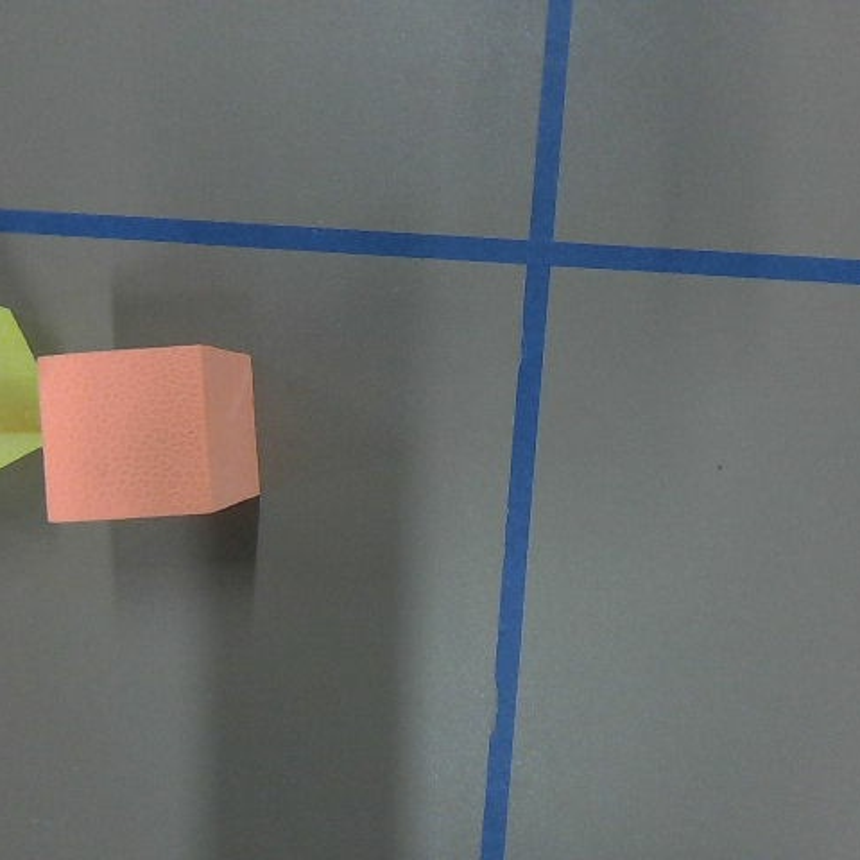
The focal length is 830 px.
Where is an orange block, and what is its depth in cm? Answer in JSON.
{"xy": [146, 429], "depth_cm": 29.4}
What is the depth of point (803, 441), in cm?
34.3
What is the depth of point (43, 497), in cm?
36.2
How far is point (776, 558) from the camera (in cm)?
34.5
